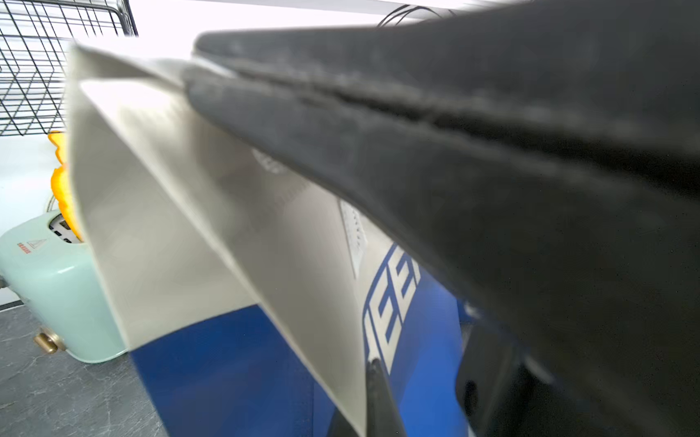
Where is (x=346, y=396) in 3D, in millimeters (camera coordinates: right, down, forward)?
(-1, 43, 72)

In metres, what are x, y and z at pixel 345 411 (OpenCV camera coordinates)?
(-0.001, 0.045, 0.070)

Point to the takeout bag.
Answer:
[211,230]

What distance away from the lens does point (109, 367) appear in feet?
1.276

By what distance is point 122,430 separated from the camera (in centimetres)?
34.2

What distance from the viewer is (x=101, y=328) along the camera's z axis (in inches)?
13.93

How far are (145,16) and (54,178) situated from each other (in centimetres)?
21.2

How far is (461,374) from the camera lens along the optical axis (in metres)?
0.079

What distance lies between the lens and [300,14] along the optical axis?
0.433 metres

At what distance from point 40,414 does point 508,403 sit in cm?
52.6

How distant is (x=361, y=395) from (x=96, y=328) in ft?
1.382

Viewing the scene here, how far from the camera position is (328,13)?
0.449 m

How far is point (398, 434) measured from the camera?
2.46 inches

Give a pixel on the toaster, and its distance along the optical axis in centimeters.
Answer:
(53, 290), 30.6 centimeters

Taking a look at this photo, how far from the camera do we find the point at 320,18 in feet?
1.472

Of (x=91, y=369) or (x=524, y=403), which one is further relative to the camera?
(x=91, y=369)

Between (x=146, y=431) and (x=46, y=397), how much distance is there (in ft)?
0.446

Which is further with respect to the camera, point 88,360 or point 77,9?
point 88,360
